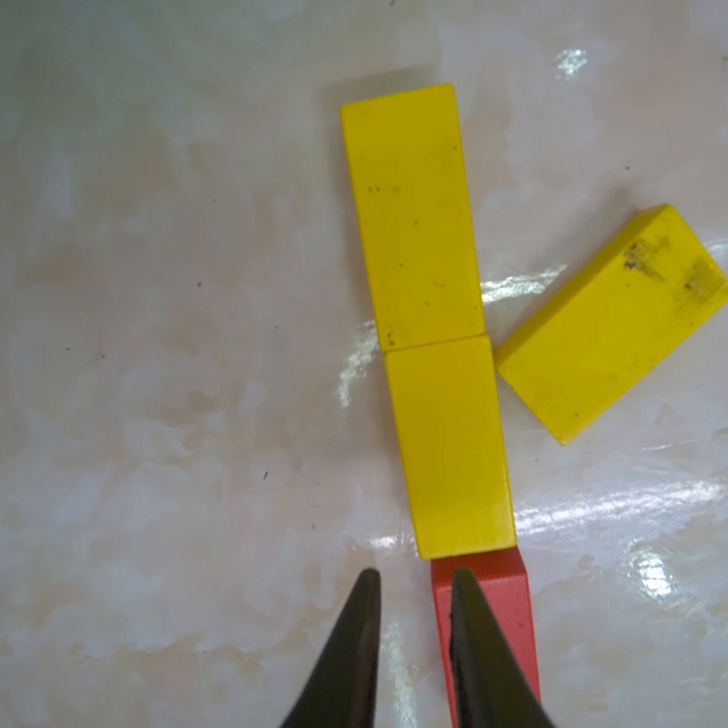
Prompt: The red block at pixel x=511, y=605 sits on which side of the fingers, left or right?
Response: right

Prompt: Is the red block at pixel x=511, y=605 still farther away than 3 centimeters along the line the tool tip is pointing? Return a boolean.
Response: False

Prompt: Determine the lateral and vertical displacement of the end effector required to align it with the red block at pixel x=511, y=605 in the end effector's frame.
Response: 2.8 centimeters right, 3.0 centimeters down

